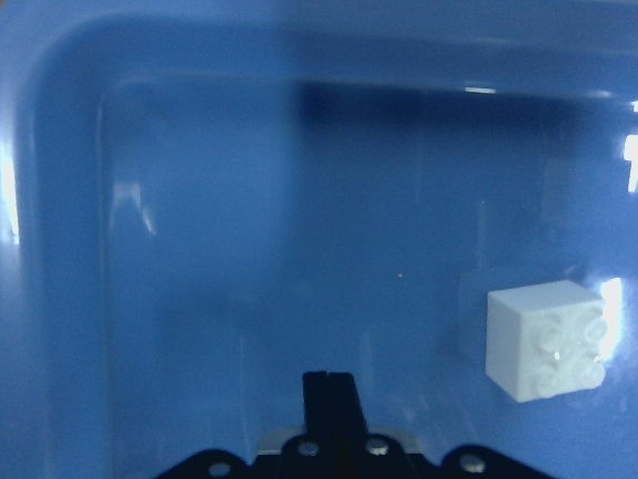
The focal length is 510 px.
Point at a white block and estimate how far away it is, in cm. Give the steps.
Location: (547, 329)
Edges: (536, 285), (553, 395)
Span in the image = √((553 - 536)² + (395 - 285)²) = 111 px
True span ≈ 3.6 cm
Distance from the camera = focal length × true span / span in the image = 510 × 3.6 / 111 = 16.5 cm
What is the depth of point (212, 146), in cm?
14.8
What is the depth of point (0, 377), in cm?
11.8
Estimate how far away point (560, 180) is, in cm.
17.4
